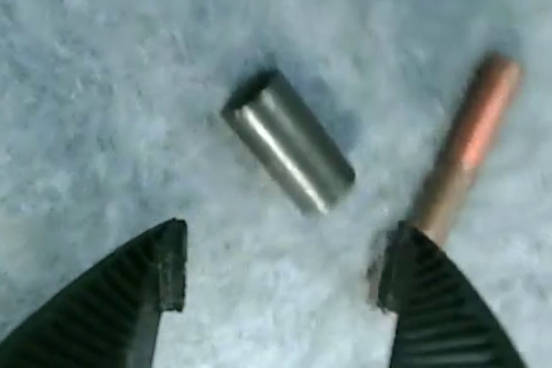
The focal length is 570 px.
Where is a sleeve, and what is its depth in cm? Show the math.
Pixel: (291, 141)
Edge pixels: (242, 83), (336, 203)
Apparent size = sqrt((336 - 242)^2 + (203 - 83)^2) = 152 px
Physical size: about 3.8 cm
Depth = focal length * physical size / apparent size = 570 * 3.8 / 152 = 14.2 cm
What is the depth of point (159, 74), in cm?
14.4
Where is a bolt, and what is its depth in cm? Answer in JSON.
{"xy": [466, 149], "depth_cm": 14.0}
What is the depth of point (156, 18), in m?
0.138
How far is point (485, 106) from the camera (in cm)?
13.8
